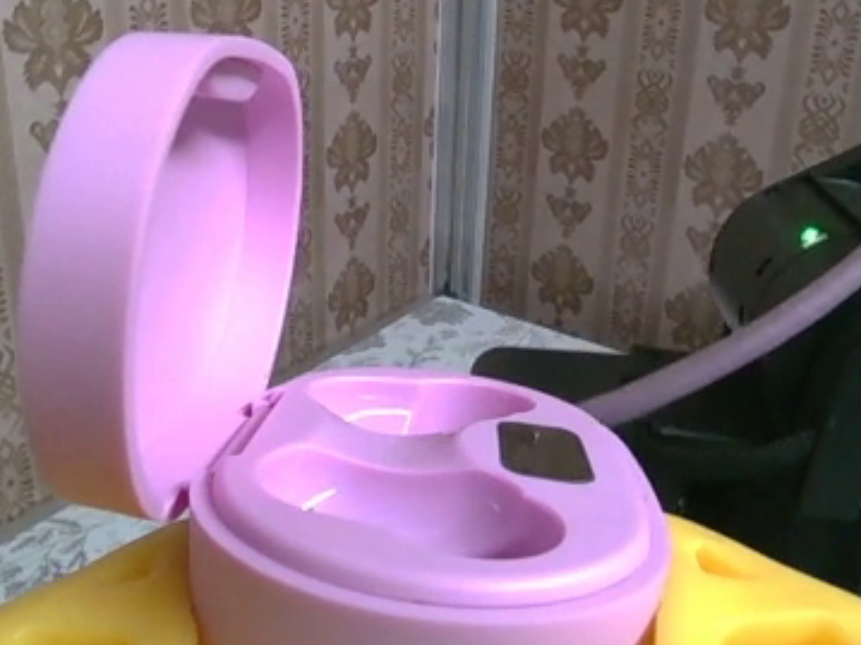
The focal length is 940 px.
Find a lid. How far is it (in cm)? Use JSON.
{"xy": [188, 173], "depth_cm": 9.6}
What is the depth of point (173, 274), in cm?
9.5
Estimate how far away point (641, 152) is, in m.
0.832
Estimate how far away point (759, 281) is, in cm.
25.1
